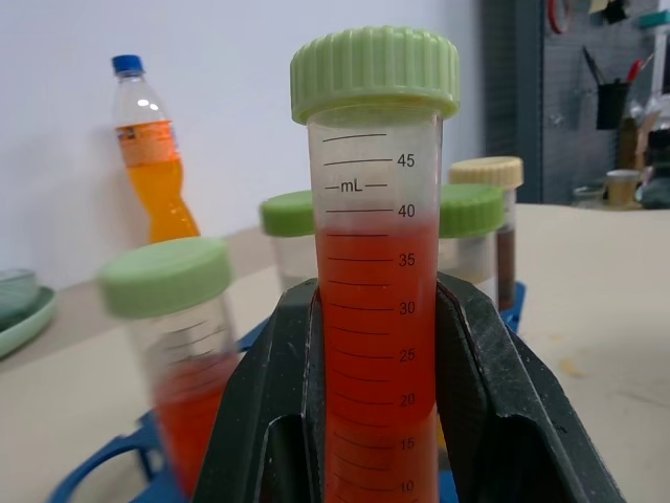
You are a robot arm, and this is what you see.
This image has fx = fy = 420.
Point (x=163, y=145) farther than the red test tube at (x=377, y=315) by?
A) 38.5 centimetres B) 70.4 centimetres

A

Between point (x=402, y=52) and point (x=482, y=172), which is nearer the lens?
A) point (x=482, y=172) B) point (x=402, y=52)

B

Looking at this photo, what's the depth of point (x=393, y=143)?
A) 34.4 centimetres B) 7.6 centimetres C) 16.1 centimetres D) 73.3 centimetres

B

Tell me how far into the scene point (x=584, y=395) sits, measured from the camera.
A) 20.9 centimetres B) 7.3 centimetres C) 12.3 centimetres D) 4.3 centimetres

A

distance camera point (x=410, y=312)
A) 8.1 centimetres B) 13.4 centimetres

A

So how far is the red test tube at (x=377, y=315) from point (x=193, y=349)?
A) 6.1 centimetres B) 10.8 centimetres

A

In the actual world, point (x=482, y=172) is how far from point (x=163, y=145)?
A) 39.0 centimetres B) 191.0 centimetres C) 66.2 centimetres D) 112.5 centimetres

A

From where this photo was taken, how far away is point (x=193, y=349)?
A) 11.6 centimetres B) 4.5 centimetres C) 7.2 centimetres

A

